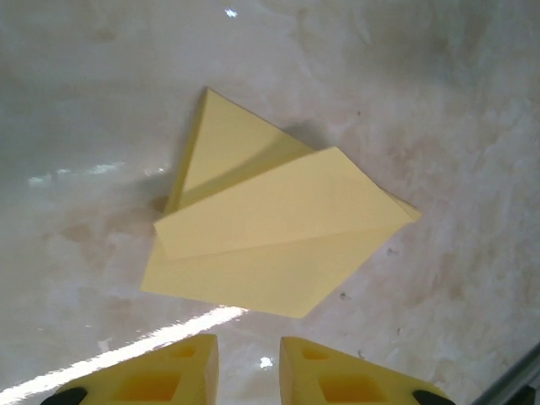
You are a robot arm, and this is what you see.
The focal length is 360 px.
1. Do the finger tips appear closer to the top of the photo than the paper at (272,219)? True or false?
False.
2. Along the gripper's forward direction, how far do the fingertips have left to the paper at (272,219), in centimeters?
Looks like 10.3 cm.
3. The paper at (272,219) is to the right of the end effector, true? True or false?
true
